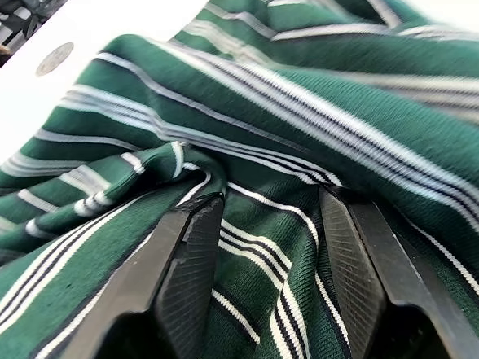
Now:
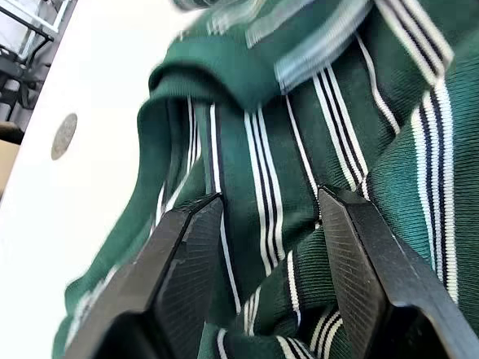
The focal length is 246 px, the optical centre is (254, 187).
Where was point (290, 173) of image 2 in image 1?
moved
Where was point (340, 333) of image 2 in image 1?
on the gripper
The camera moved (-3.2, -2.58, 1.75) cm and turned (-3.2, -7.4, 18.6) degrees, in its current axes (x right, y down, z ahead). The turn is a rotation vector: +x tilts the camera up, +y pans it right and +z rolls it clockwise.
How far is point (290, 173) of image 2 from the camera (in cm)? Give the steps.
Same point in image 1: it moved, so can't triangulate
Depth ≈ 11.4 cm
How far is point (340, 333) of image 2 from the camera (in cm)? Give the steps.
Same point in image 1: it moves with the camera, so can't triangulate
Depth ≈ 7.8 cm
